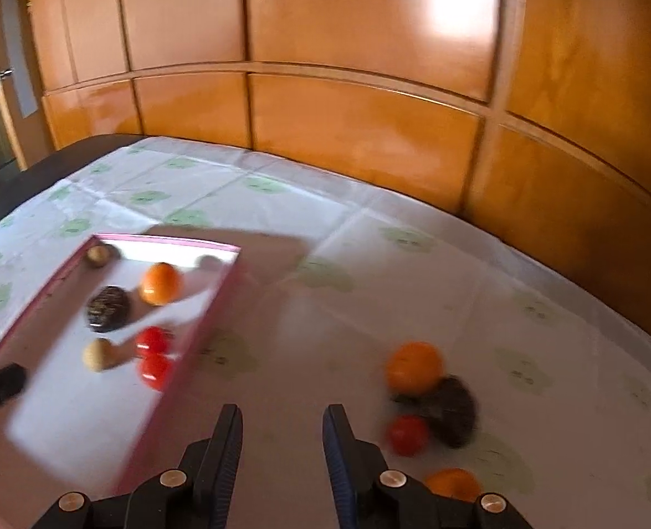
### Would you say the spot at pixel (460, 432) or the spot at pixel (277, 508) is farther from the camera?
When the spot at pixel (460, 432) and the spot at pixel (277, 508) are compared by camera distance, the farther is the spot at pixel (460, 432).

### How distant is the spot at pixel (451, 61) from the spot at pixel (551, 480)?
The real-world distance between the spot at pixel (551, 480) and the spot at pixel (451, 61) is approximately 0.438 m.

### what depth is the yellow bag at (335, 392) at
This image doesn't seem to have a yellow bag in it.

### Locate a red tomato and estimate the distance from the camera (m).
(406, 435), 0.192 m

